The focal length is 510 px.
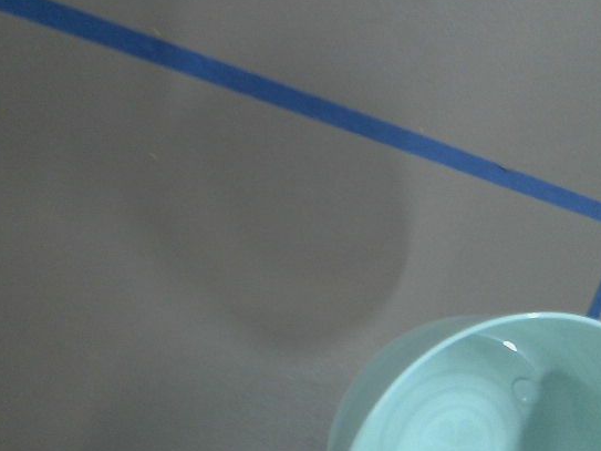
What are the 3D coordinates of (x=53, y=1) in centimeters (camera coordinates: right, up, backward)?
(-9.9, 8.9, -20.5)

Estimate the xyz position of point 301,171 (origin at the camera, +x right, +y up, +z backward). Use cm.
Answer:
(0.1, 2.6, -24.7)

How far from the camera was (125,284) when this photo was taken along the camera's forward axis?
9.19 inches

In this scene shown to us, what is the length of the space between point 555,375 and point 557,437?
2.6cm

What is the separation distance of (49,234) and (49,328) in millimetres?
43

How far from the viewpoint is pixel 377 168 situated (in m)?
0.258

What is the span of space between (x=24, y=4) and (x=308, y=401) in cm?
22.4

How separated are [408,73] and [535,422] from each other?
0.546ft

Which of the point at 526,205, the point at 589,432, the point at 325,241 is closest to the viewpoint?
the point at 589,432

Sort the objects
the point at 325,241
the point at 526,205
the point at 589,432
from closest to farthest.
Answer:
1. the point at 589,432
2. the point at 325,241
3. the point at 526,205

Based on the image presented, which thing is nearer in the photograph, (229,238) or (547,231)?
(229,238)

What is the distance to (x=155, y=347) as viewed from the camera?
0.243m

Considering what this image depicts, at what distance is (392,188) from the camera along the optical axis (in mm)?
263

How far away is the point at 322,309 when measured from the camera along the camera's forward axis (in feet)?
0.867

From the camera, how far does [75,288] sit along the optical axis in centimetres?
22.7

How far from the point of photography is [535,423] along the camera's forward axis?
208 millimetres

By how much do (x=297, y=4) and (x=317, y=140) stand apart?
6.0 cm

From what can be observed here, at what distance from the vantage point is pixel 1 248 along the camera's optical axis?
0.708 feet

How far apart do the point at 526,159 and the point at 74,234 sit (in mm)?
233

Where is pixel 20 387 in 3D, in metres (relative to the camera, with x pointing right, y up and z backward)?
(-0.126, -0.073, -0.229)

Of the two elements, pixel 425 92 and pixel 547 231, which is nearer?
pixel 425 92

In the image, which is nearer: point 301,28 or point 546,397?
point 546,397

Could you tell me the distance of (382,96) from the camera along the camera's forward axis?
0.252 m
